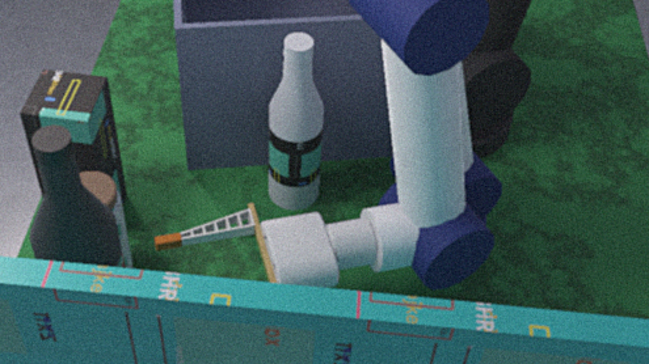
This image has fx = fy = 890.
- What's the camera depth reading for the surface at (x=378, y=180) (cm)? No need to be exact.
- 110 cm.
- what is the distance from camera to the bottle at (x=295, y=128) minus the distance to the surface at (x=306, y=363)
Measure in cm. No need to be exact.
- 37 cm.
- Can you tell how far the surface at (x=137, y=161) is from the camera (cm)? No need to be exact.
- 110 cm.
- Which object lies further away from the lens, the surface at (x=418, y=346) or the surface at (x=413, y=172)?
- The surface at (x=413, y=172).
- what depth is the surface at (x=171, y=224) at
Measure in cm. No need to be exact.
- 103 cm.
